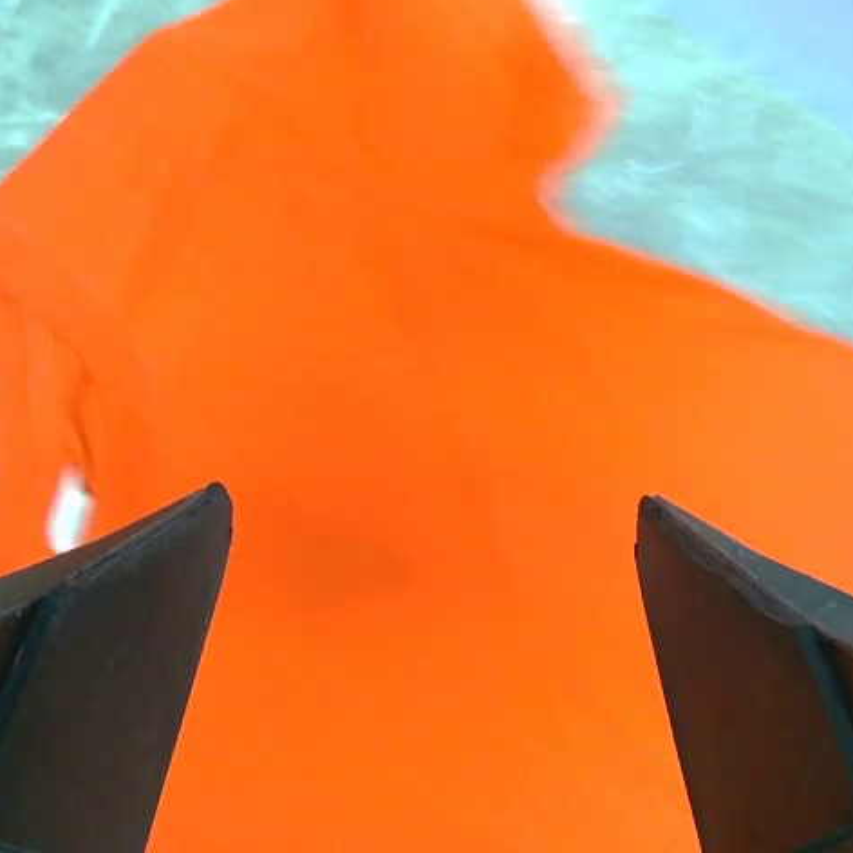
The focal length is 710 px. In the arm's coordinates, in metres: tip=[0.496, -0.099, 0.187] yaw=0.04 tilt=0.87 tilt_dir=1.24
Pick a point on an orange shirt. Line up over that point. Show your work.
Orange shirt: pixel (282, 273)
Where the gripper would land: (287, 429)
Gap right in the picture ≈ -0.002 m
Gap up in the picture ≈ 0.069 m
Picture right, in the arm's axes = (cos(yaw), sin(yaw)) = (cos(0.04), sin(0.04)) = (0.999, 0.040)
Picture up, in the arm's axes = (-sin(yaw), cos(yaw)) = (-0.040, 0.999)
Move = gap right × picture right + gap up × picture up = -0.002 × (0.999, 0.040) + 0.069 × (-0.040, 0.999) = (-0.005, 0.069) m
Target = tip + move = (0.496, -0.099) + (-0.005, 0.069) = (0.491, -0.030) m
Distance to move = √((-0.005)² + 0.069²) = 0.069 m
Already lined up (within 0.02 m)? 0.069 ≥ 0.02, so no
